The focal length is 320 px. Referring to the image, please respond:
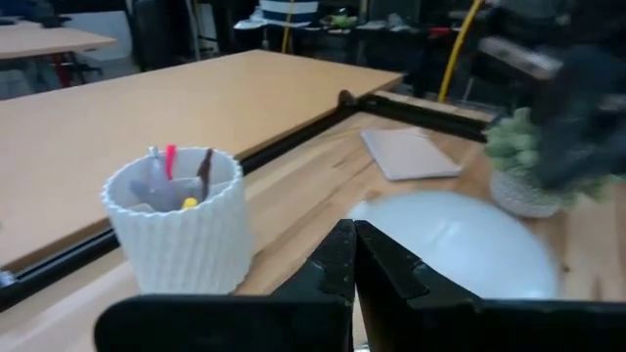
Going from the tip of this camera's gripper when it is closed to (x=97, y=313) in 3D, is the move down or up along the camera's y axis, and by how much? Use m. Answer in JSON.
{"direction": "down", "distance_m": 0.111}

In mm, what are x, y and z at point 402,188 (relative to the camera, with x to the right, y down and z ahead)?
(135, 14, 494)

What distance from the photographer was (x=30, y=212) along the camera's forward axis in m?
0.440

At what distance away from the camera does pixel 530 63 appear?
0.651 ft

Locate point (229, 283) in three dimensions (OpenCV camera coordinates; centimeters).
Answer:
(-8.5, 10.2, 31.0)

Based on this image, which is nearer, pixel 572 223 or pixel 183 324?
pixel 183 324

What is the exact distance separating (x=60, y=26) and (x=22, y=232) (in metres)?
2.972

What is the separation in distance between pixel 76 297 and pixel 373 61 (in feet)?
7.707

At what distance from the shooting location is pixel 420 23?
2.208 m

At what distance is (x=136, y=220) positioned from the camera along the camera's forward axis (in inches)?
9.55

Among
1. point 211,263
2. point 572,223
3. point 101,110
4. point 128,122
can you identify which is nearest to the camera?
point 211,263

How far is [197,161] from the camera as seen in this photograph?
0.331 meters

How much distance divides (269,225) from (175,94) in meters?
0.668

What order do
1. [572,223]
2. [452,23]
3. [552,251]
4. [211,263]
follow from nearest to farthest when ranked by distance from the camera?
[211,263] → [552,251] → [572,223] → [452,23]

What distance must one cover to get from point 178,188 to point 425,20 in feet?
8.331

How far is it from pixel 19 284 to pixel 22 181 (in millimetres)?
290

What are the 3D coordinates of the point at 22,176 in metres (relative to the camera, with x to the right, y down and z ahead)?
(-0.486, -0.005, 0.520)

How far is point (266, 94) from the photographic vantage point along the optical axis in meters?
0.904

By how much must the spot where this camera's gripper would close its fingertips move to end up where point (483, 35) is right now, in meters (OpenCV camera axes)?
(0.105, -0.117, 0.105)

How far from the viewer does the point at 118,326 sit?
0.115ft

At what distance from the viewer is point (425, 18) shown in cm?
240.5

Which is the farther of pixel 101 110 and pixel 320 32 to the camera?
pixel 320 32

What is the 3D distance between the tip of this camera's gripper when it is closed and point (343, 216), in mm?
327

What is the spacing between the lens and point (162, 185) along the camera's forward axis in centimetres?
30.4

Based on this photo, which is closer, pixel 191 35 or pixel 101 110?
pixel 101 110

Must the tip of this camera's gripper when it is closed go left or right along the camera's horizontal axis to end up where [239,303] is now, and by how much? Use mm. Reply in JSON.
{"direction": "left", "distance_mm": 18}

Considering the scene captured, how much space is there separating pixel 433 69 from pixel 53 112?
215.4cm
